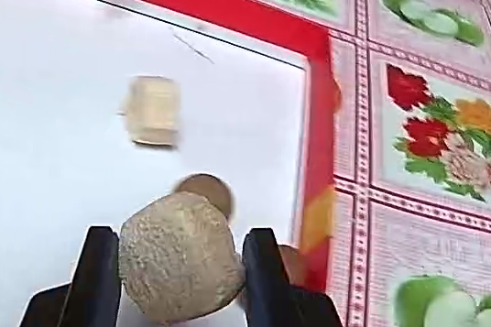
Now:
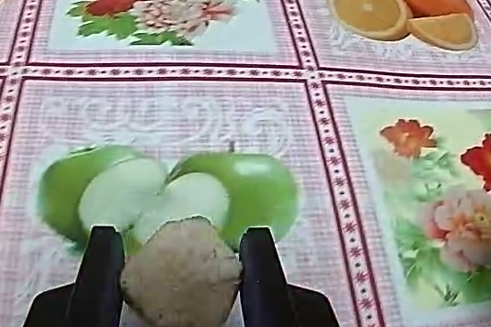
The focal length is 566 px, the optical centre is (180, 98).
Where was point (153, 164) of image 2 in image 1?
[467, 297]
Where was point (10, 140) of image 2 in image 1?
[368, 255]
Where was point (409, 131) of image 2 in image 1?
out of view
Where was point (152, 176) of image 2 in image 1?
[467, 306]
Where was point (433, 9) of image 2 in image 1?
out of view
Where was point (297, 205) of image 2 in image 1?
out of view
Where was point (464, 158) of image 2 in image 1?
out of view
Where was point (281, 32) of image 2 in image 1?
out of view
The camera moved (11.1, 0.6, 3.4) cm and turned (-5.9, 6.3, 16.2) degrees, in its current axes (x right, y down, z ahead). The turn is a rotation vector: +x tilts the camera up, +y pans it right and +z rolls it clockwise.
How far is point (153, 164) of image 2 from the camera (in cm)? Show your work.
In image 1: (467, 297)
Lens distortion: too large to triangulate
Depth by eye ≈ 17.0 cm
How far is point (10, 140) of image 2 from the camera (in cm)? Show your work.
In image 1: (368, 255)
Lens distortion: too large to triangulate
Depth by eye ≈ 17.1 cm
